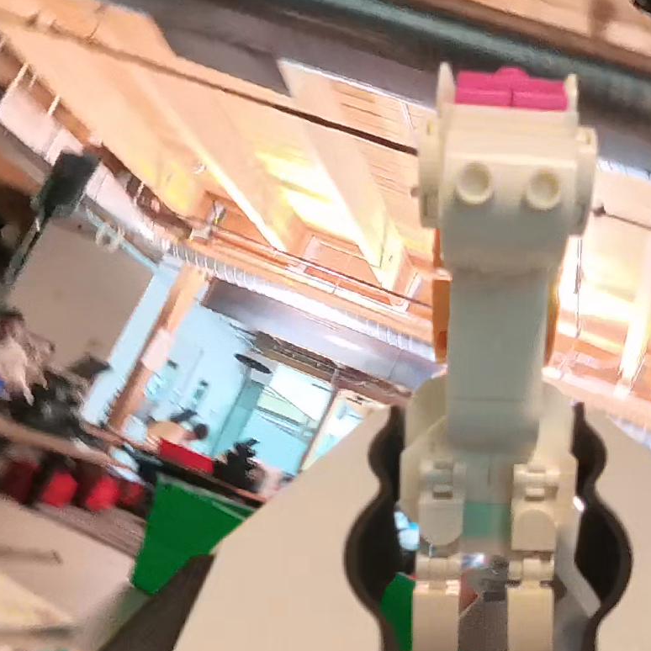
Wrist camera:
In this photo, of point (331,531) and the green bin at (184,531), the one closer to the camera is point (331,531).
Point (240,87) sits 5285 mm from the camera.
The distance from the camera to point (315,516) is 100 mm.
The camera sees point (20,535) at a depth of 707 mm.
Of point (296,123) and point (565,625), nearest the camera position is point (565,625).
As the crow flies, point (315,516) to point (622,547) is 45 mm.
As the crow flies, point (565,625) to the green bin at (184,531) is 533 mm.
